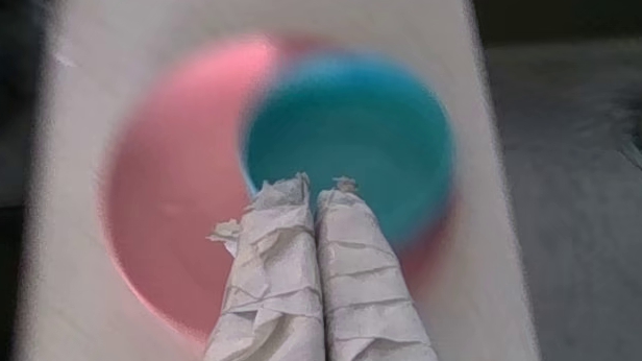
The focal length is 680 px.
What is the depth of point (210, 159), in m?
0.428
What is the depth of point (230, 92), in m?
0.436
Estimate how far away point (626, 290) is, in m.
0.389
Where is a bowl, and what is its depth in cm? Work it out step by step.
Location: (365, 130)
Endpoints: (254, 103), (452, 175)
Size in the image = sqrt((452 - 254)^2 + (175 - 103)^2) = 211 px
True size ≈ 11.6 cm
Distance = focal length * true size / size in the image = 680 * 11.6 / 211 = 37.4 cm
